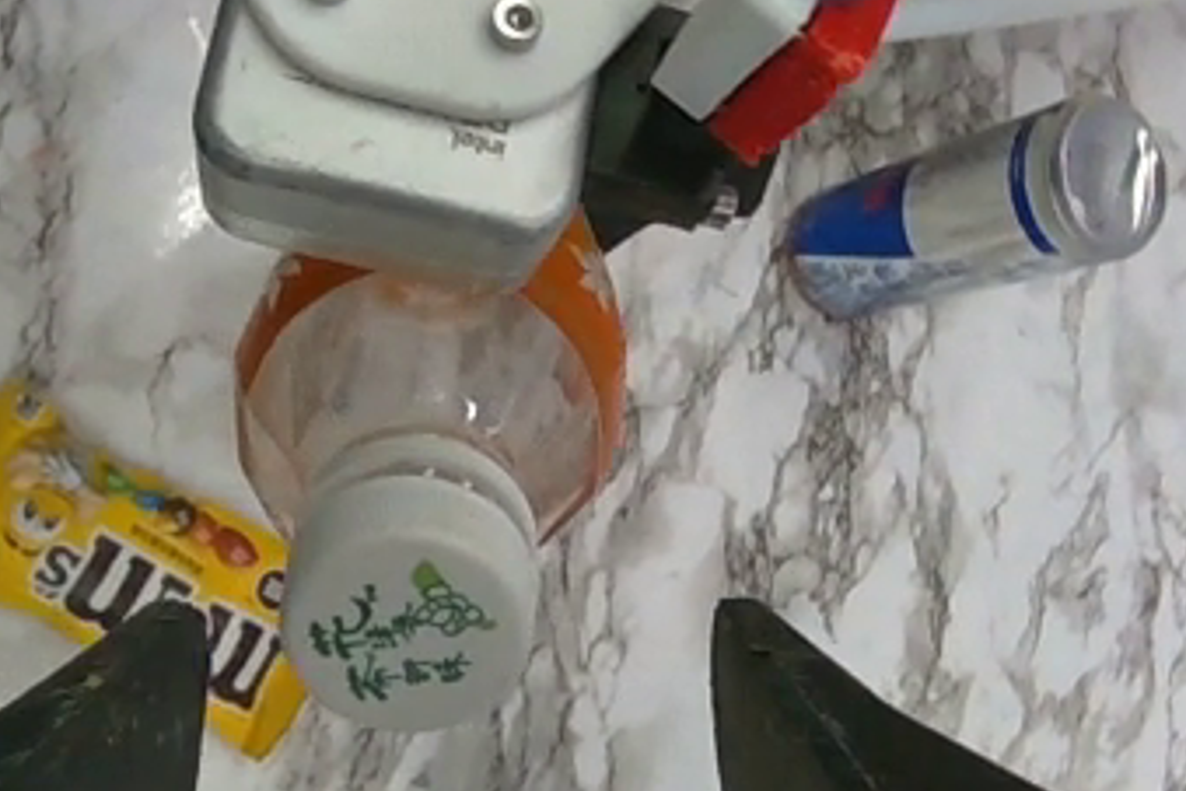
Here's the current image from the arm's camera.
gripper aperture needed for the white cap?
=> About 2.9 cm.
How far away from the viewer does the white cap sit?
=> About 15.6 cm.
